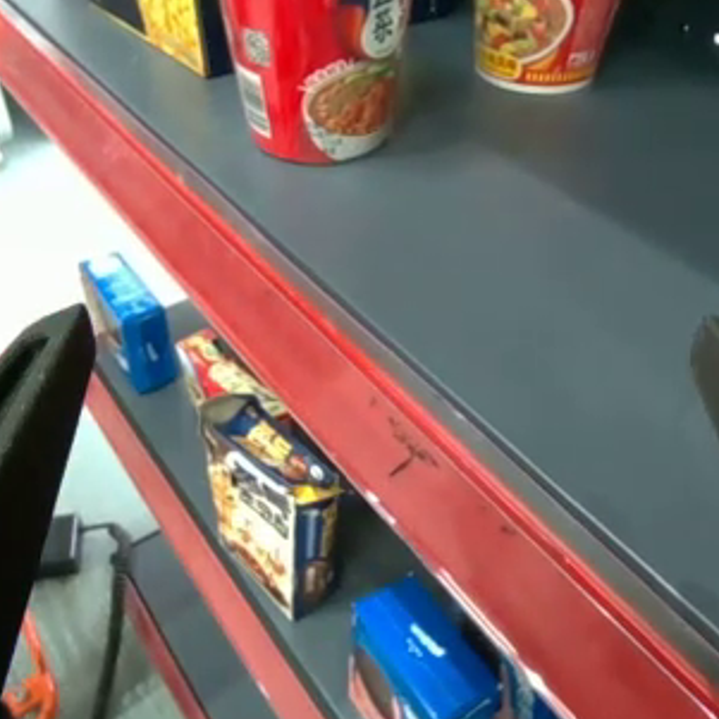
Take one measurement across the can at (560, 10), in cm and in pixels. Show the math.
Actual size ~ 7.3 cm
Edges: (476, 10), (615, 10)
Size in the image = 615 - 476 = 139 px
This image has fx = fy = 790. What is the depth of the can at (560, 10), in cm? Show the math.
Distance from the camera = focal length * actual size / size in the image = 790 * 7.3 / 139 = 41.5 cm
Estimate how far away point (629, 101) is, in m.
0.435
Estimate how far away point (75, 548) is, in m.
1.209
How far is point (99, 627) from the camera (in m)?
1.140
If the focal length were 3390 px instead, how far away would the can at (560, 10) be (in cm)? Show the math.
Distance from the camera = focal length * actual size / size in the image = 3390 * 7.3 / 139 = 178.0 cm
